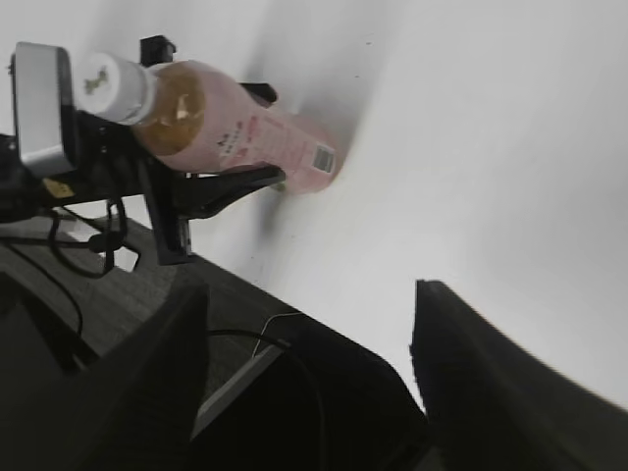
Centering the tool tip on the white cap calls for a sideways translation of eight centimetres left.
To bring the jaws onto the bottle vertically in the wrist view, the gripper should travel two centimetres up.
The left/right displacement of the bottle relative to the tool tip is five centimetres left.
The up/down move of the end effector in its own frame that lines it up with the white cap is four centimetres up.
Along where the gripper points, the separation between its tips and the bottle is twelve centimetres.
The fingertips would draw even with the white cap after a forward move of ten centimetres.
